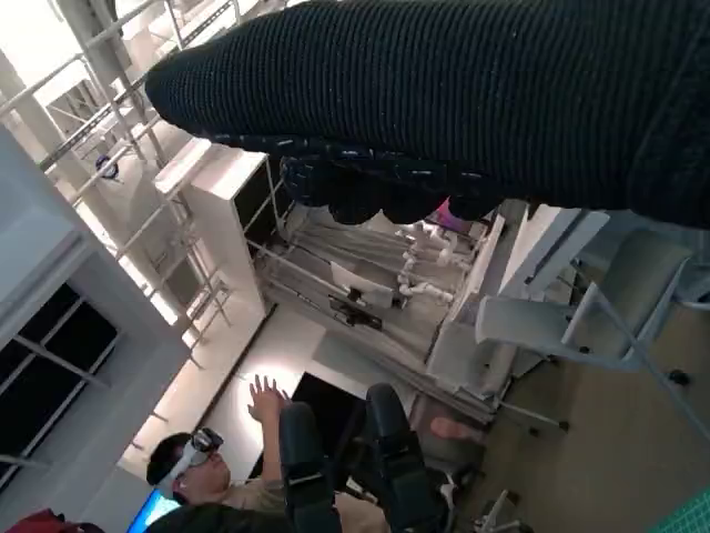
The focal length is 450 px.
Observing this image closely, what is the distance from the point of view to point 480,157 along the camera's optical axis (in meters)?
0.068

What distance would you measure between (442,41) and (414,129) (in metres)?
0.013

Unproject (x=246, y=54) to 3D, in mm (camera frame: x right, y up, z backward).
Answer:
(-19, 37, -78)

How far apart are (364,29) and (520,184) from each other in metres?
0.035

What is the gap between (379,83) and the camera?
0.229 feet

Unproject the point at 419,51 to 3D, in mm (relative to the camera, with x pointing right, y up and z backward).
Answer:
(10, 32, -67)

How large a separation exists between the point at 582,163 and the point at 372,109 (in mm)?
33

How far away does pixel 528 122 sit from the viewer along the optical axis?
6.4 cm

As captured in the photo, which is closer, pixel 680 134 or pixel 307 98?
pixel 680 134

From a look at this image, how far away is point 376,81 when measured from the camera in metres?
0.070

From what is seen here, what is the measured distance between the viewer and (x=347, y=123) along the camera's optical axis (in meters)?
0.074

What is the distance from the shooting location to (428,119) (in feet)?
0.227

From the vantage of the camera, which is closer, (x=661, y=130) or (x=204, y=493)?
(x=661, y=130)

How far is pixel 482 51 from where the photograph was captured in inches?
2.52

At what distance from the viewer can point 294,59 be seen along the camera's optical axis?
0.074 metres

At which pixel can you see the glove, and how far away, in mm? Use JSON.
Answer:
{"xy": [444, 100], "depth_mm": 67}
